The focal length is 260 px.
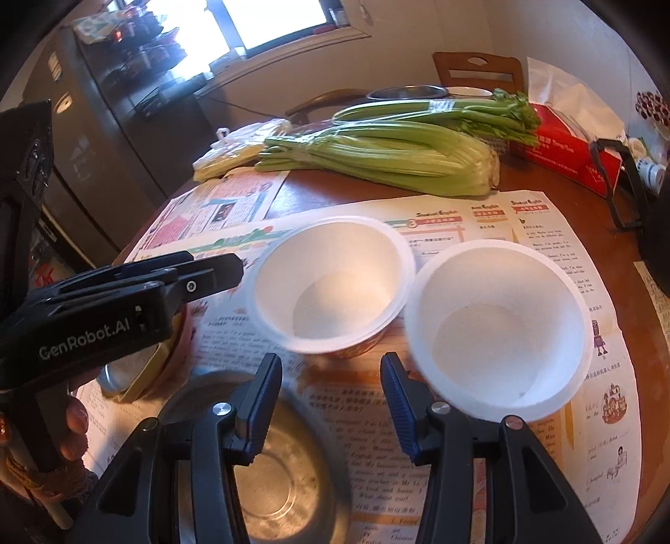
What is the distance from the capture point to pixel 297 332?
0.20m

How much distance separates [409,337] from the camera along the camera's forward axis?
0.11m

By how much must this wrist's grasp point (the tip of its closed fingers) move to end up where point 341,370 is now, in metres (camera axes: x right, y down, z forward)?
(0.005, 0.016, 0.040)

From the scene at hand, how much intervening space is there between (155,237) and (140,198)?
546mm

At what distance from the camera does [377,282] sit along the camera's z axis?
7.85 inches

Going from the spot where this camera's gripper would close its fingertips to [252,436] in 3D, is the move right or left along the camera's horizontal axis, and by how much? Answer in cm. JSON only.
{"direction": "left", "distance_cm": 2.6}

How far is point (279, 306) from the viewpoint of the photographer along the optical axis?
186 mm

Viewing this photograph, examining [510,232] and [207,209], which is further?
[207,209]

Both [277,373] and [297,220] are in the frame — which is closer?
[277,373]

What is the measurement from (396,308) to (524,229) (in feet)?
0.59

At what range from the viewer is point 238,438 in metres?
0.07

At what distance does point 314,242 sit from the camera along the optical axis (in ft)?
0.64

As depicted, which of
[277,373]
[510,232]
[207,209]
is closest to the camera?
[277,373]

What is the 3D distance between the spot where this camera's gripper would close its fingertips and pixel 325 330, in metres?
0.06

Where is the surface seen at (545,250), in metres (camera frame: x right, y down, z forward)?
(0.194, -0.039, 0.172)

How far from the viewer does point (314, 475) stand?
130 mm

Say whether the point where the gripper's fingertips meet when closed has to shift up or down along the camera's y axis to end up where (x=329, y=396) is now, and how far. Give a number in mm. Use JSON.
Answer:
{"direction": "down", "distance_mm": 32}

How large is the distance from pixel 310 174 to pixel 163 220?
36.6 cm

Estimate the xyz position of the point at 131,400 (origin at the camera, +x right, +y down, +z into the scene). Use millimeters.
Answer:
(-175, 94, 159)

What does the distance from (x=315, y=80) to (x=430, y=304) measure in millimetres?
1304

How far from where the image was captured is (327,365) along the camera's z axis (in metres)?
0.17

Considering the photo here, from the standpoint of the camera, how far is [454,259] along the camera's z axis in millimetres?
137

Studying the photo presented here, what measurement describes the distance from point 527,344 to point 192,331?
0.961 feet

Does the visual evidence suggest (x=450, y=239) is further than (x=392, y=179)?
No

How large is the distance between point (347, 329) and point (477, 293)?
0.10 metres

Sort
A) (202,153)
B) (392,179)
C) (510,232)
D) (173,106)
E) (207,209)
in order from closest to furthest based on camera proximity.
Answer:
(510,232)
(392,179)
(207,209)
(173,106)
(202,153)

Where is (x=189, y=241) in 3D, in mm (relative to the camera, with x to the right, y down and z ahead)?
(-223, -80, 351)
